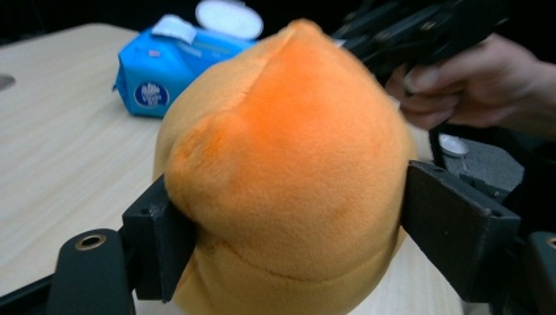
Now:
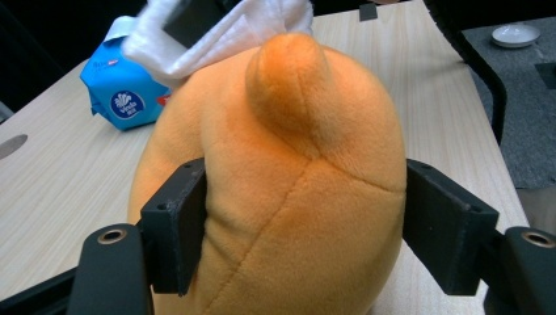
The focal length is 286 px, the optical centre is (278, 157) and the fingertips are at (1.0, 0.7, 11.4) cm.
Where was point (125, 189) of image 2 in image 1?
[130, 174]
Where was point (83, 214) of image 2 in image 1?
[81, 184]
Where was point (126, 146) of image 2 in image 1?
[134, 131]
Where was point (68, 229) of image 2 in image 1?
[63, 195]
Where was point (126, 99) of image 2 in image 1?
[154, 90]
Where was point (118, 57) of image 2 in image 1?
[162, 51]
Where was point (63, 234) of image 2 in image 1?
[56, 198]
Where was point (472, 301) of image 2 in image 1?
out of view
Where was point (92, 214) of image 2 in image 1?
[91, 188]
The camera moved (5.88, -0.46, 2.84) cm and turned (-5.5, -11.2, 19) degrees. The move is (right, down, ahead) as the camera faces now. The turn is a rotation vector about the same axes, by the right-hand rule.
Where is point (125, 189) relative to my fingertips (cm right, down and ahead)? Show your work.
In image 1: (130, 174)
Lens distortion: small
Corrected for the turn = (130, 174) rotated by (5.5, 11.2, -19) degrees = (203, 181)
Shift in x = 203 - 125 = 78 px
Pixels from centre = 203 - 278 = -75 px
Depth = (focal length * move right - pixels from centre * move ahead) / shift = (286 * 5.88 - (-75) * 2.84) / 78 = (1681.68 - (-213)) / 78 = 1894.68 / 78 = 24.3 cm
Right of the camera ≈ -13.2 cm
Down from the camera ≈ 2.7 cm
Offset = (right, down, depth) - fingertips = (-13.2, 2.7, 24.3) - (1.0, 0.7, 11.4) = (-14.2, 2.0, 12.9) cm
Between the fingers? no
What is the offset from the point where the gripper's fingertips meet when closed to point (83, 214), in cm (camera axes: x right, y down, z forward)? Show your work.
In image 1: (81, 184)
Lens distortion: small
Corrected for the turn = (81, 184) rotated by (5.5, 11.2, -19) degrees = (168, 203)
Shift in x = 168 - 83 = 85 px
Pixels from centre = 168 - 278 = -110 px
Depth = (focal length * move right - pixels from centre * move ahead) / shift = (286 * 5.88 - (-110) * 2.84) / 85 = (1681.68 - (-312.4)) / 85 = 1994.08 / 85 = 23.5 cm
Right of the camera ≈ -16.2 cm
Down from the camera ≈ 4.7 cm
Offset = (right, down, depth) - fingertips = (-16.2, 4.7, 23.5) - (1.0, 0.7, 11.4) = (-17.2, 4.0, 12.1) cm
Between the fingers? no
